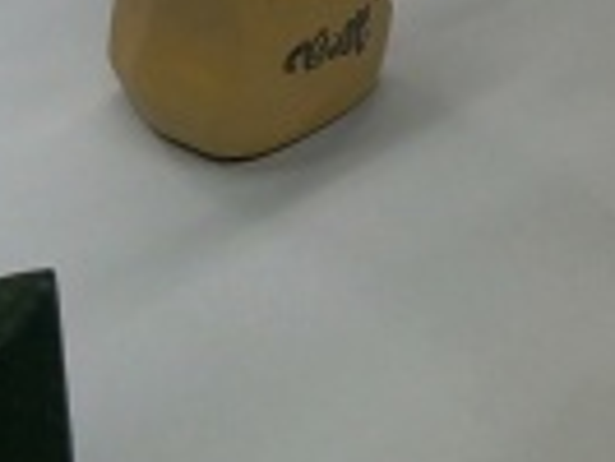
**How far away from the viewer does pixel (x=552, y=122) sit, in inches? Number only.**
12.2

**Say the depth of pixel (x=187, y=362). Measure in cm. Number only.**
23.9

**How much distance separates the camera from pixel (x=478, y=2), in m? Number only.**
0.362

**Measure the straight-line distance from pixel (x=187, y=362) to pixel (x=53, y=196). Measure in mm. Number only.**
71

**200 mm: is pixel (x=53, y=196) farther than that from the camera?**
Yes

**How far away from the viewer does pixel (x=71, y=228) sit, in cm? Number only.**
27.1

